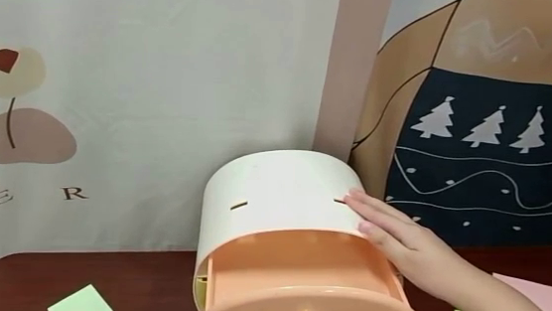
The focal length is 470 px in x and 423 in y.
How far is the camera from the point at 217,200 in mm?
570

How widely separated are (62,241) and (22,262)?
0.099 metres

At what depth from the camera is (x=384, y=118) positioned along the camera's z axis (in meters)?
0.646

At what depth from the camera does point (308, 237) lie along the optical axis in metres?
0.575

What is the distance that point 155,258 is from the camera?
793 mm

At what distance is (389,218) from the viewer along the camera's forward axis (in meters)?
0.517

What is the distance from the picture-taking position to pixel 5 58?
0.524 meters

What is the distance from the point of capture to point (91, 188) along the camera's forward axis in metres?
0.682

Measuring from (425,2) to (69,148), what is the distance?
48.9cm

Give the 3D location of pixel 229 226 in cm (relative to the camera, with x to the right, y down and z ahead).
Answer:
(-5.2, 8.8, 52.2)

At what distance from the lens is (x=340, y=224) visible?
50.6 centimetres

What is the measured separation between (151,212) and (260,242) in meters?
0.233

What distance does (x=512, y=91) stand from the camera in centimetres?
62.9

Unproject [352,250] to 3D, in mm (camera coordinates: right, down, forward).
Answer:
(85, 120, 563)

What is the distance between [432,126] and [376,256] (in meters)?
0.222

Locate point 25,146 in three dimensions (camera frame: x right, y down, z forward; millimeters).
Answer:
(-357, -14, 619)

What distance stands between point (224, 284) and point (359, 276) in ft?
0.476
